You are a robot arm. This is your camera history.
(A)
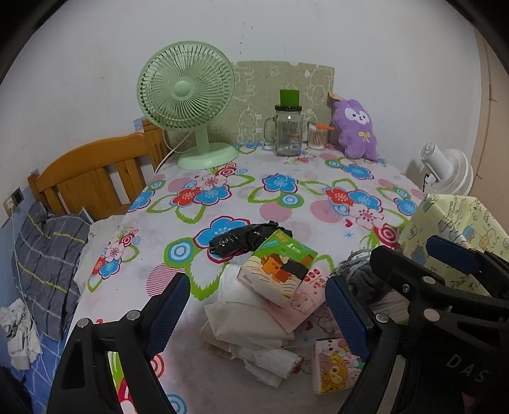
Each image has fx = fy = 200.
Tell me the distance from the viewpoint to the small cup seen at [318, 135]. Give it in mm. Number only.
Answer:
529
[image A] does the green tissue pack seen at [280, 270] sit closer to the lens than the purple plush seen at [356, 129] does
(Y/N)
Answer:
Y.
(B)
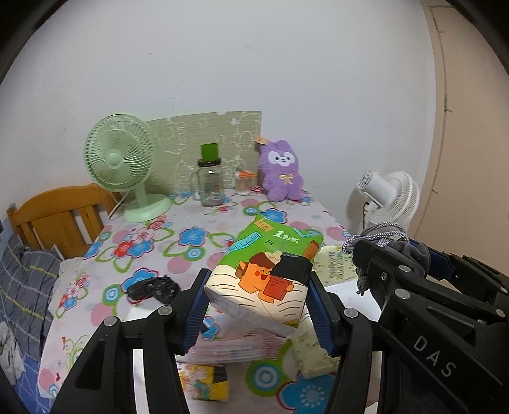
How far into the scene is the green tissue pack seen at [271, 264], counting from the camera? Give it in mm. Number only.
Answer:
105
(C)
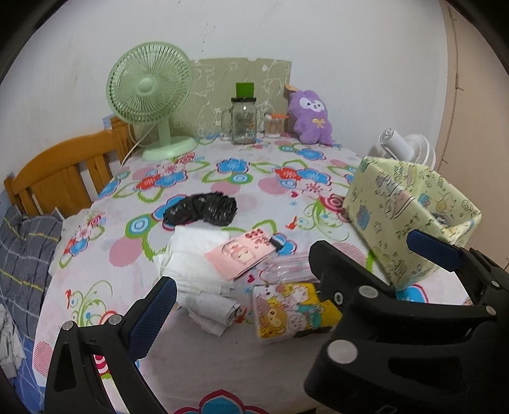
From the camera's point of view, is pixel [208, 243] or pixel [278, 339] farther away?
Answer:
pixel [208, 243]
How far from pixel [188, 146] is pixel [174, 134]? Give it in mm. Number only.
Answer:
153
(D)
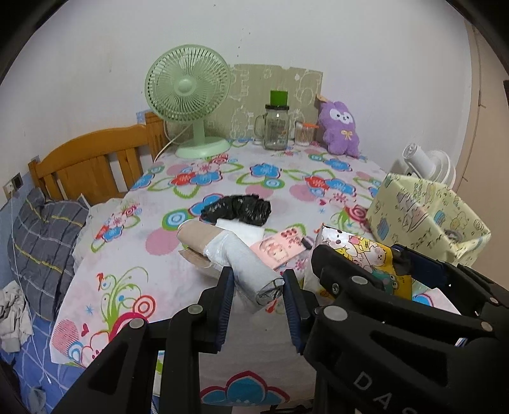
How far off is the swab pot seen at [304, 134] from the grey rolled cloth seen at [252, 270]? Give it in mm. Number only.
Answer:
600
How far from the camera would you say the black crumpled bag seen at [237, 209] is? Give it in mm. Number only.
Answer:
280
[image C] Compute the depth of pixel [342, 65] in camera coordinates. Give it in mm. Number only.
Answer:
517
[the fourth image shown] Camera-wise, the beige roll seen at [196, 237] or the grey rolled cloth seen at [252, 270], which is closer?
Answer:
grey rolled cloth
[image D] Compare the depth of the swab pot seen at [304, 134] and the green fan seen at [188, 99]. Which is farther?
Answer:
swab pot
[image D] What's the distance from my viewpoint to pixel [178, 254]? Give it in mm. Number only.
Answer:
244
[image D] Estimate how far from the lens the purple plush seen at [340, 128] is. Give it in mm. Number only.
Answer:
540
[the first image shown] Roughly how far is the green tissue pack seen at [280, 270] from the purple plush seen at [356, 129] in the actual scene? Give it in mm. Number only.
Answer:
515
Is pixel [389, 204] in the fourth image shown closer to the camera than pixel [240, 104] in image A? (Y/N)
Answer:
Y.
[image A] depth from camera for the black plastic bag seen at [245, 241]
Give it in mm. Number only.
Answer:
229
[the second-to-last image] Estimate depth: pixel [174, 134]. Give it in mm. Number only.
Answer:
589
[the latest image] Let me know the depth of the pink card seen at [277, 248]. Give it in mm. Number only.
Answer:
233
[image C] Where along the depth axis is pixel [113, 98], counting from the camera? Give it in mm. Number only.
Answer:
295
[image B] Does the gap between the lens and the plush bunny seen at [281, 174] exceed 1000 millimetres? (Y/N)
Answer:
N.
